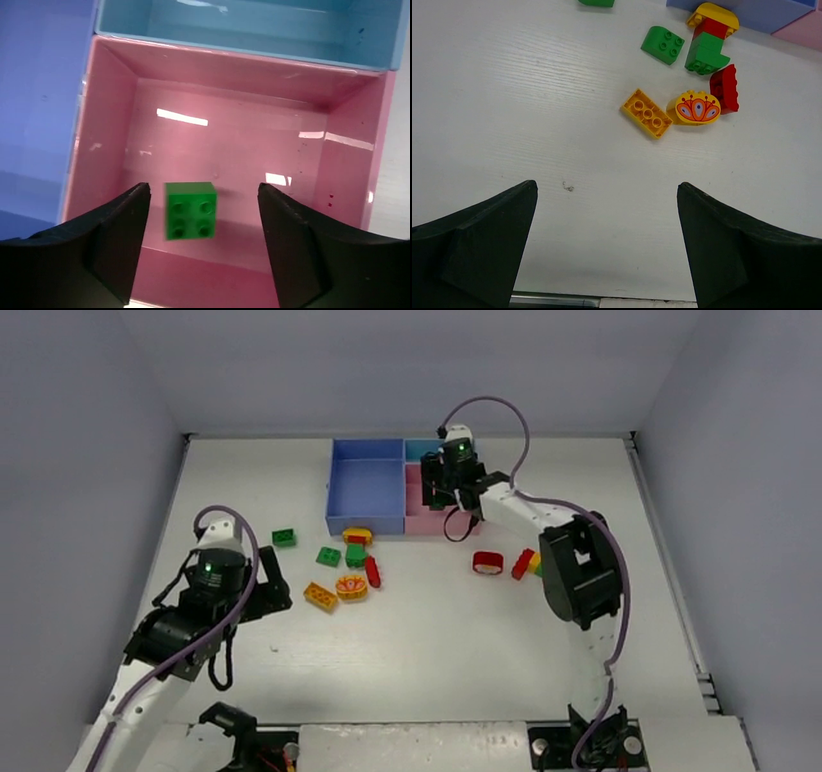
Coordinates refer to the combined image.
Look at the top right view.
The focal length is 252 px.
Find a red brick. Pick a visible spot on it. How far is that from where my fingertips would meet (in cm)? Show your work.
Where the fingertips would meet: pixel (605, 186), depth ≈ 14.9 cm
Red brick: pixel (724, 90), depth ≈ 32.3 cm
Forward = object depth − fingertip depth = 32.3 − 14.9 = 17.4 cm
Right of the fingertips ≈ 14.9 cm
Down from the fingertips ≈ -10.5 cm
Distance = √(forward² + right² + down²) = √(17.4² + 14.9² + (-10.5)²) = 25.2 cm
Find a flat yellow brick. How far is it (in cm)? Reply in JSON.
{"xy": [647, 112], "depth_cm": 32.2}
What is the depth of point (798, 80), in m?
0.377
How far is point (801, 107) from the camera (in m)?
0.379
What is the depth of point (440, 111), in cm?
29.1
